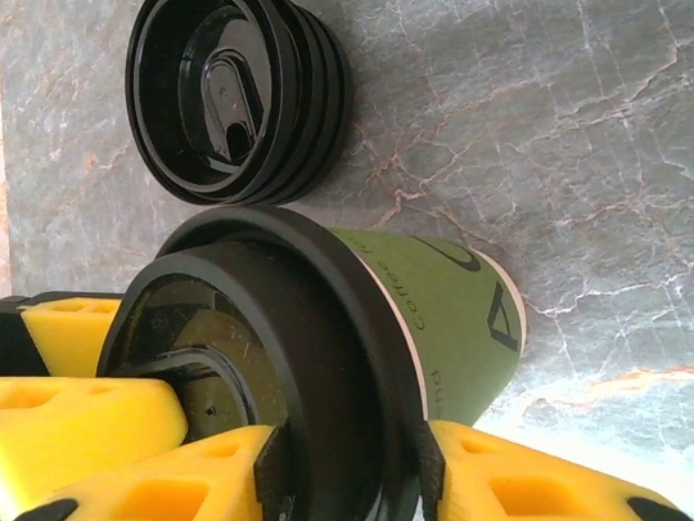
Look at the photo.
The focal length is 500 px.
From the spot at (x=301, y=347) to the lid at (x=351, y=466) it is 24 mm.
The lid at (x=351, y=466) lies at roughly 92 mm from the camera.
The spot at (x=663, y=480) and the spot at (x=314, y=49) sit about 191 mm from each other.
Compared with the spot at (x=176, y=165), the spot at (x=61, y=206) is farther from the lens by 193 mm.
Between the spot at (x=252, y=372) and the spot at (x=61, y=0), the lens is nearest to the spot at (x=252, y=372).
Out of the spot at (x=663, y=480) and the spot at (x=314, y=49), the one further from the camera is the spot at (x=314, y=49).
The scene depth at the spot at (x=301, y=347) is 92 mm.
The spot at (x=252, y=372) and the spot at (x=61, y=206) are 379 mm apart.
